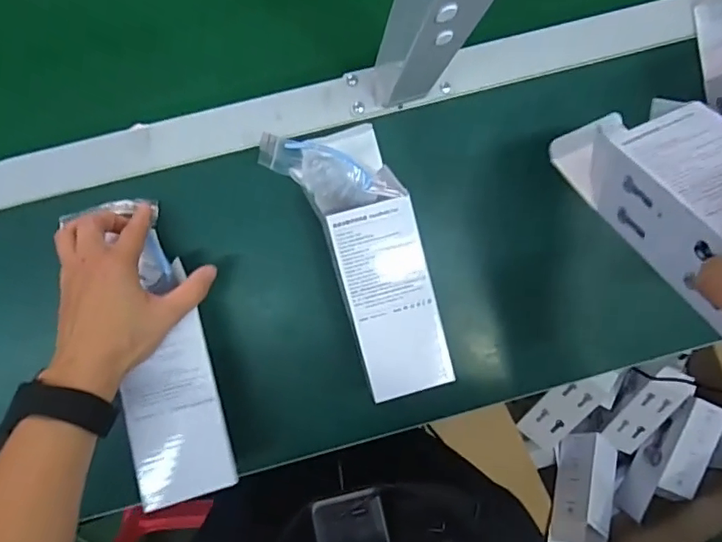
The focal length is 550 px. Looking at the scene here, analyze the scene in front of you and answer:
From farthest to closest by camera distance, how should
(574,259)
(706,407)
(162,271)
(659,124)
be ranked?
(706,407) → (574,259) → (162,271) → (659,124)

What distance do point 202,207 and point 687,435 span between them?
85.1 cm

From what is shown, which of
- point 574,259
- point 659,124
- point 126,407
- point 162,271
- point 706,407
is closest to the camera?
point 659,124

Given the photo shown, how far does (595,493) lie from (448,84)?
0.740m

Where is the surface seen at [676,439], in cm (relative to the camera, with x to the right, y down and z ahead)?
(52.5, 28.0, 90.9)

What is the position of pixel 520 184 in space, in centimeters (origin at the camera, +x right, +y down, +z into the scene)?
(15.0, -8.2, 52.5)

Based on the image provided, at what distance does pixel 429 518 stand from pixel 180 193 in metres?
0.362

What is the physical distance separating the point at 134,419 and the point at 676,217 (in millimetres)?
414

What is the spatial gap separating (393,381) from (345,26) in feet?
1.041

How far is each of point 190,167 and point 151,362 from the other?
0.609 feet

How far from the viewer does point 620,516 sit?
957mm

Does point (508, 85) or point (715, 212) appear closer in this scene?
point (715, 212)

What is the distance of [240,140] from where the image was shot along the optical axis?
51.8cm

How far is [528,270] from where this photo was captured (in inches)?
21.35

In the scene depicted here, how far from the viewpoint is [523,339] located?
54.8cm

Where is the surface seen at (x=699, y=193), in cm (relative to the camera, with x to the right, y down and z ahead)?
(20.7, -4.8, 33.8)

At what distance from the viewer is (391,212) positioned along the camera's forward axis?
0.457m

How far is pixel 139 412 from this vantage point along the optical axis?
1.426 ft

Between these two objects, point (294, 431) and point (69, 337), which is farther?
point (294, 431)

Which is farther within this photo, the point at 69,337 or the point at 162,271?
the point at 162,271

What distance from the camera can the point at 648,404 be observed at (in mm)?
922

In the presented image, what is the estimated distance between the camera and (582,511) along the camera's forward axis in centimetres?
89.1

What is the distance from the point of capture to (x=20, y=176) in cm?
49.2
